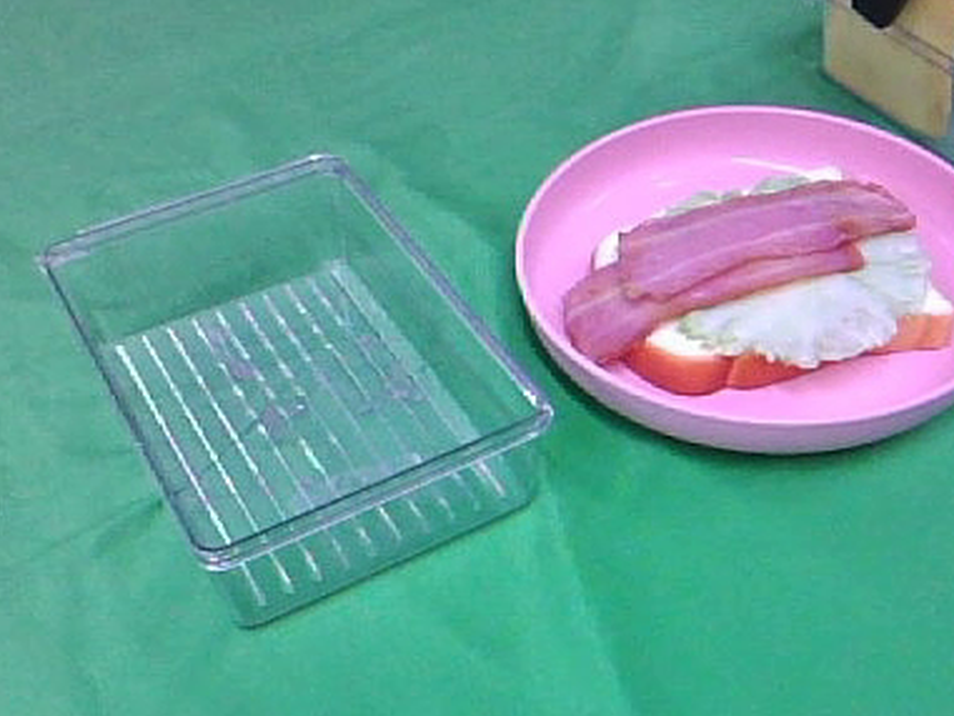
> Looking at this picture, how long is the bacon at <672, 251> (centimetres)? No need to be exact. Answer in JSON.
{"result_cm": 12}
> Say the depth of the plate. Answer in centimetres. No need to be exact. Answer in JSON.
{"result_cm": 58}
> The bacon at <672, 251> is how far from the camera (centimetres)? No need to be exact. Answer in JSON.
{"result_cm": 52}
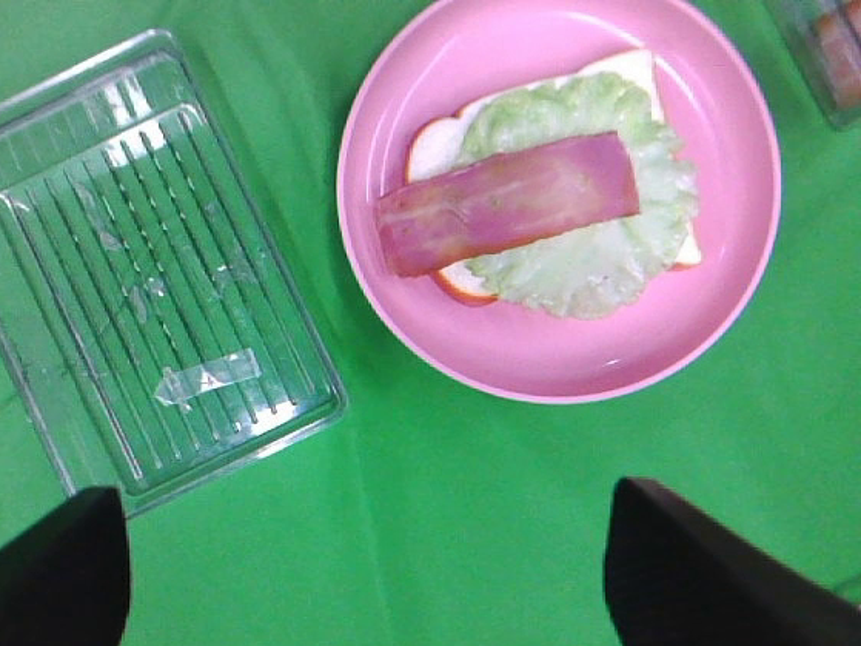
> Say the depth of the bacon at <513, 199>. Answer in centimetres. No need to be exact. Answer in JSON.
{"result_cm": 36}
> The plate is how far from the camera (centimetres)? No need to be exact. Answer in JSON.
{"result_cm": 39}
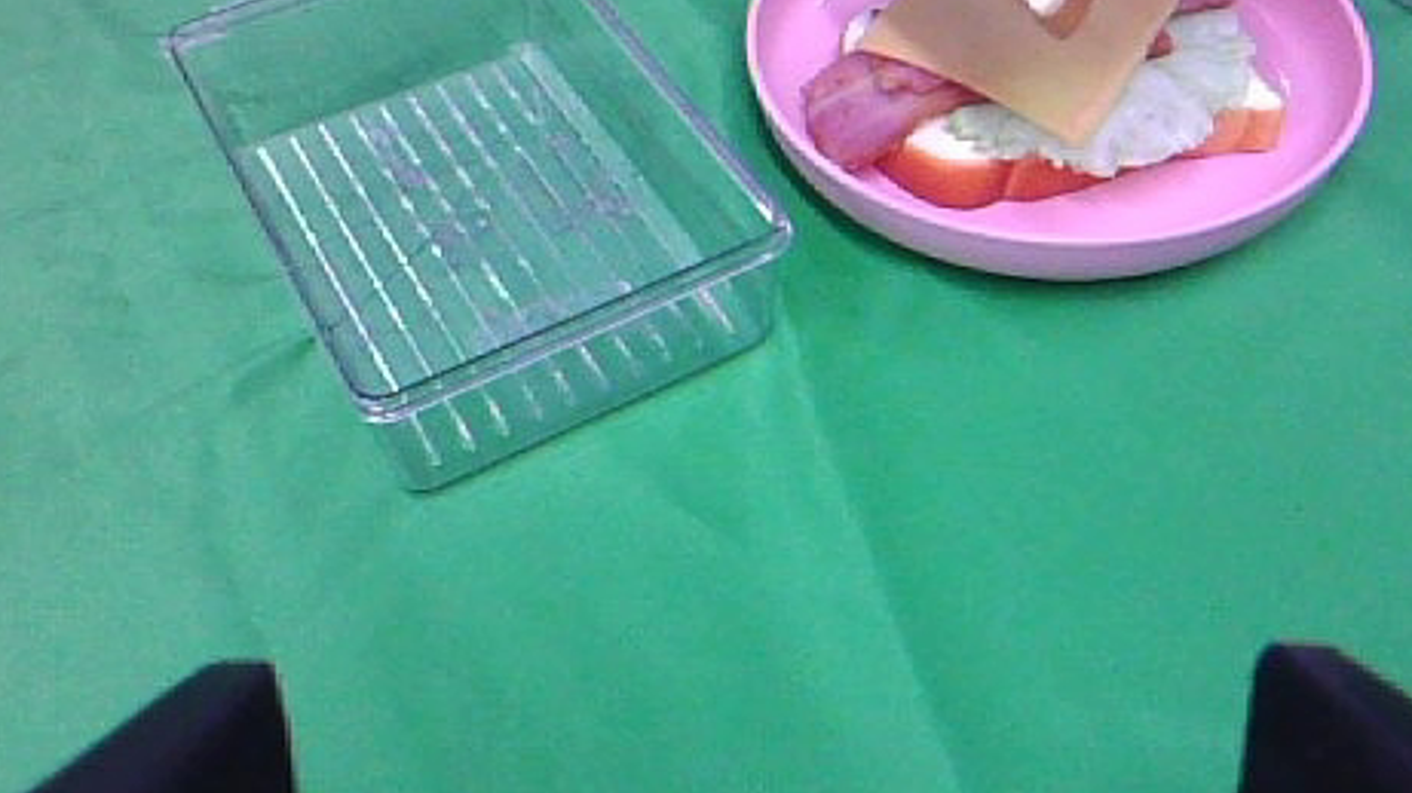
> Say the depth of the bacon at <871, 99>. Answer in centimetres. No need to be exact. Answer in JSON.
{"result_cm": 51}
> The plate is how far from the camera (centimetres)? No need to be exact. Answer in JSON.
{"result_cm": 50}
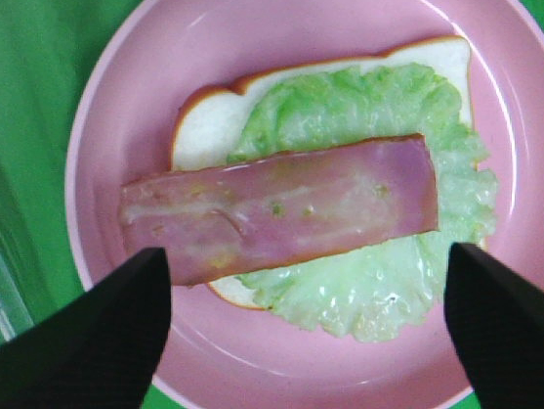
> Say the depth of the plate. Answer in centimetres. No need to be exact. Answer in JSON.
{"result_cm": 20}
> The bacon is how far from the camera (centimetres)? No need to be exact. Answer in JSON.
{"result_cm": 18}
